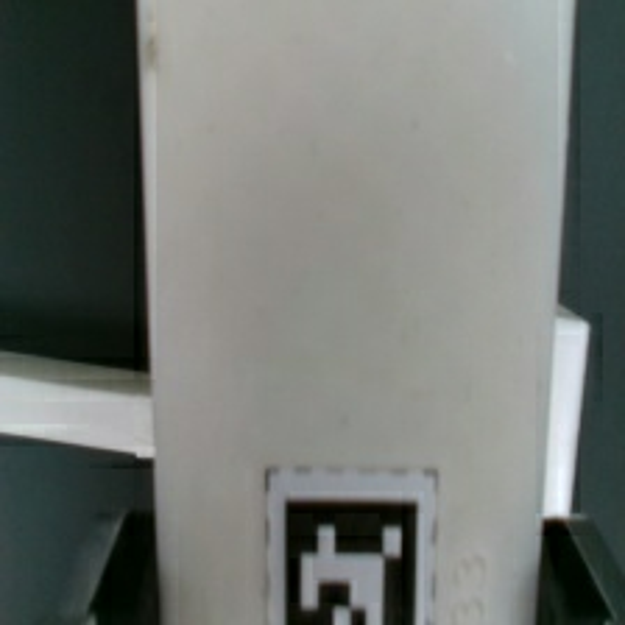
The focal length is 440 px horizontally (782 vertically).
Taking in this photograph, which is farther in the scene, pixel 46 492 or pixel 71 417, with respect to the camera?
pixel 46 492

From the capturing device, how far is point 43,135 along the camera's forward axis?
0.915ft

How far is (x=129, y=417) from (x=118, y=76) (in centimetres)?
11.9

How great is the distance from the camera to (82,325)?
289mm

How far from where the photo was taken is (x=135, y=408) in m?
0.255

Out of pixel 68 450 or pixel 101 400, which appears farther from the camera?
pixel 68 450

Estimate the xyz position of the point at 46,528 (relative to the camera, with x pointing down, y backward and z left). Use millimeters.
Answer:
(84, -298, 183)

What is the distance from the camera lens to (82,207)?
0.283m

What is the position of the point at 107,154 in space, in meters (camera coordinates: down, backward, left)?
(-0.054, -0.280, 0.132)

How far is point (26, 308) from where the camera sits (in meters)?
0.289

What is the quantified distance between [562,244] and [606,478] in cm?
9.6

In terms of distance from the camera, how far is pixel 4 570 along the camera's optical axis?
0.988 feet

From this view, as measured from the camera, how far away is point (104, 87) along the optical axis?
0.276 metres

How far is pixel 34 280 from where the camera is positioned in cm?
28.7

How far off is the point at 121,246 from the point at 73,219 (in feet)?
0.103

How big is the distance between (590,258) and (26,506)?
1.248ft

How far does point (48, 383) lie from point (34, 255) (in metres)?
0.062

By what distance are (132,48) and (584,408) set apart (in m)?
0.317

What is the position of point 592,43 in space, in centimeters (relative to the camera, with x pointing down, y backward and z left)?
(-9.0, -26.8, -16.8)

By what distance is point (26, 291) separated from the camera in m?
0.288
